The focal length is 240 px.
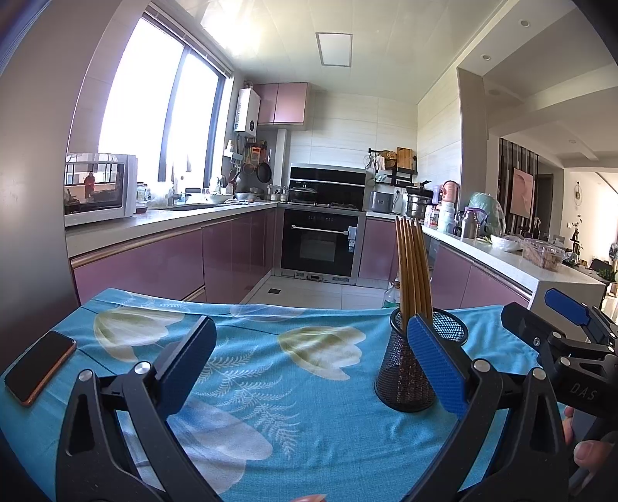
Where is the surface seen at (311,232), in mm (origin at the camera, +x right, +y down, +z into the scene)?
(-4, -179, 2429)

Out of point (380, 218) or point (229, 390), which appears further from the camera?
point (380, 218)

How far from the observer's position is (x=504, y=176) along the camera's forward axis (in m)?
2.524

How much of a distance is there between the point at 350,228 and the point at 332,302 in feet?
2.521

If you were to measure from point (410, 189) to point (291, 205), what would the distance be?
1.179 m

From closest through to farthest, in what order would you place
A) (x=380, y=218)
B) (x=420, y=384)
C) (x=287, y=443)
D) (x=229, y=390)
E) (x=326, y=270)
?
(x=287, y=443), (x=420, y=384), (x=229, y=390), (x=380, y=218), (x=326, y=270)

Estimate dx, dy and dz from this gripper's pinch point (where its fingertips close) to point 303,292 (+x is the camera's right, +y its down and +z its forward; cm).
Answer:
(-7.3, 37.5, 211.3)

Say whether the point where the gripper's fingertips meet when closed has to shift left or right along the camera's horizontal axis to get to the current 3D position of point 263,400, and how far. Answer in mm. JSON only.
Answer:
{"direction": "left", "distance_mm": 51}

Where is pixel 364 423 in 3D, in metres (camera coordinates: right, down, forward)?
(0.054, 0.178, 0.191)

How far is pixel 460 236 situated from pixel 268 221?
1673 millimetres

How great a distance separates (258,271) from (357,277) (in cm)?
102.9

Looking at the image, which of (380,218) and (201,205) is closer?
(201,205)

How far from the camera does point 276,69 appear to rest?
2012 millimetres

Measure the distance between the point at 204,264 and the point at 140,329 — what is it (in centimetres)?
90.5

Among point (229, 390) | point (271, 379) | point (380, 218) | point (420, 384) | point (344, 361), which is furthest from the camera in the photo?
point (380, 218)

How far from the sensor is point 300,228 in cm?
240.6

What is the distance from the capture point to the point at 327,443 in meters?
0.167

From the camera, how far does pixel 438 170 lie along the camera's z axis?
1.957 meters

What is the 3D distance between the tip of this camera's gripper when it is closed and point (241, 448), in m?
0.155

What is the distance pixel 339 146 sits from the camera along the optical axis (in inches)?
106.89

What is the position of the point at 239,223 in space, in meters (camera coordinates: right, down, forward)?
(-0.485, -0.180, 1.545)

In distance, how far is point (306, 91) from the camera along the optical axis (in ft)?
7.732

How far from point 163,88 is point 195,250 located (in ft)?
4.421

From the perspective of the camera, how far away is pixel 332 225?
2380mm

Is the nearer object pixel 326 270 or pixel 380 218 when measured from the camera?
pixel 380 218

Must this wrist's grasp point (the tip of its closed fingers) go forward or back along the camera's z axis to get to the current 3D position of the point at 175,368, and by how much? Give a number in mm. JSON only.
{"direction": "back", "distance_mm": 63}

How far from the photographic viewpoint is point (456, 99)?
1.408 meters
